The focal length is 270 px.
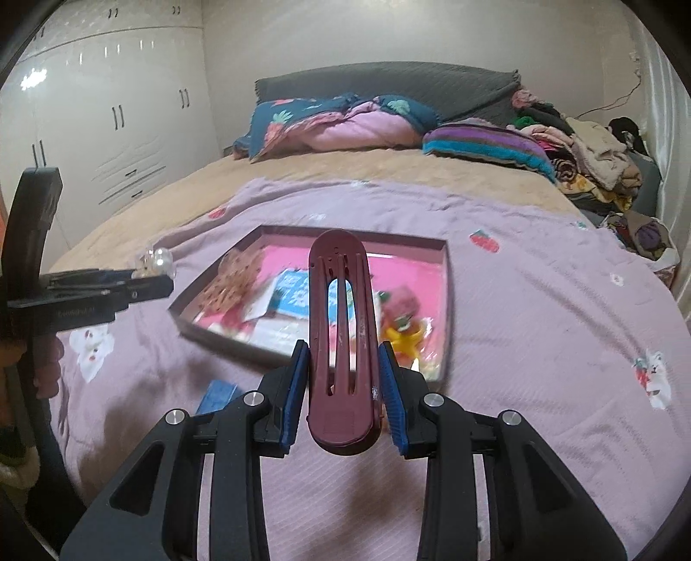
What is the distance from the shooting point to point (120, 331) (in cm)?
28.8

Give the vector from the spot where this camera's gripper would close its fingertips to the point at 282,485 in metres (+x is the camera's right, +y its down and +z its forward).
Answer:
(-0.047, 0.116, 0.023)

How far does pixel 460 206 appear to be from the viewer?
0.52 metres

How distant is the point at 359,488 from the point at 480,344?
0.18 metres

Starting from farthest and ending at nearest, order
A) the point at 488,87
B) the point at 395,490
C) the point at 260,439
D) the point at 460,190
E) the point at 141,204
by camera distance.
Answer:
the point at 488,87
the point at 141,204
the point at 460,190
the point at 395,490
the point at 260,439

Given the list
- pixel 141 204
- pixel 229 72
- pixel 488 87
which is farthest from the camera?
pixel 229 72

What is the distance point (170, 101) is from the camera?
1.65 metres

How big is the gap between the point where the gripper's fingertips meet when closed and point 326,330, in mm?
22

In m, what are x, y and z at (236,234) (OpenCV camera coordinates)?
(-0.201, -0.092, 0.463)

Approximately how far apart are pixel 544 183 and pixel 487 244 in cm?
68.9

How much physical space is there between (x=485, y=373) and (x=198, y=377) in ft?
0.93

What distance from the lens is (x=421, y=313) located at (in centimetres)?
28.7

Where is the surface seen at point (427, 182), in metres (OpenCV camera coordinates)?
(0.238, -0.286, 0.687)

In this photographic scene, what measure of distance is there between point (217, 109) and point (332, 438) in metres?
3.13

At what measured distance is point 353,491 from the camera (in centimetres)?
14.8

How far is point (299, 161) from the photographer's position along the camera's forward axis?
3.573ft

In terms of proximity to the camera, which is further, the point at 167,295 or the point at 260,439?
the point at 167,295

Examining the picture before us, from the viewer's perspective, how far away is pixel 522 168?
86.9 cm

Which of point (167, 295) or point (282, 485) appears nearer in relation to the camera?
point (282, 485)

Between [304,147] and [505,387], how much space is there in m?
1.36

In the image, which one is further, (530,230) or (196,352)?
(530,230)

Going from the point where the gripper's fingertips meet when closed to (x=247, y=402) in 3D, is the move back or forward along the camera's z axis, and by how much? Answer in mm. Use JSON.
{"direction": "back", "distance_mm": 56}

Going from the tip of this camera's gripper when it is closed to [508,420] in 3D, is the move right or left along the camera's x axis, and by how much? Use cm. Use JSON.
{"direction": "right", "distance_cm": 4.8}

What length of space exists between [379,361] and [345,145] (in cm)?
127.6

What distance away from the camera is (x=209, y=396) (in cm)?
19.6

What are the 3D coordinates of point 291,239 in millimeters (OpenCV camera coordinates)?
(-85, -71, 424)

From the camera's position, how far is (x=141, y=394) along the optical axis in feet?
0.69
